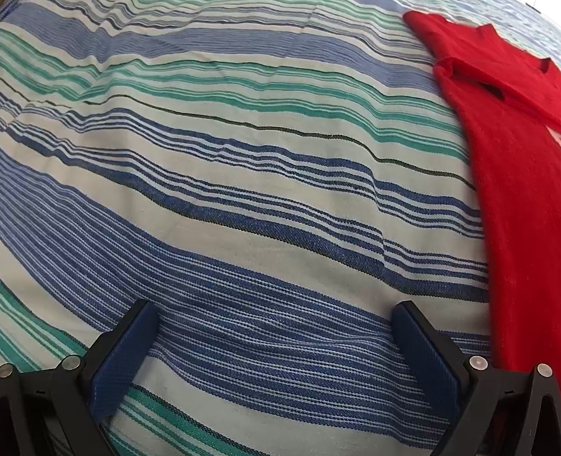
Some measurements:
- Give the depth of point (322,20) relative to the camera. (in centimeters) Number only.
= 21.3
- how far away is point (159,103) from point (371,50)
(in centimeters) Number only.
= 17.0
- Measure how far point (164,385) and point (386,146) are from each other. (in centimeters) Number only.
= 13.9
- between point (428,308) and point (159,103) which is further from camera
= point (159,103)
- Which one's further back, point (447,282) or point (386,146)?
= point (386,146)
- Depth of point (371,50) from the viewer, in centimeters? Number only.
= 18.6
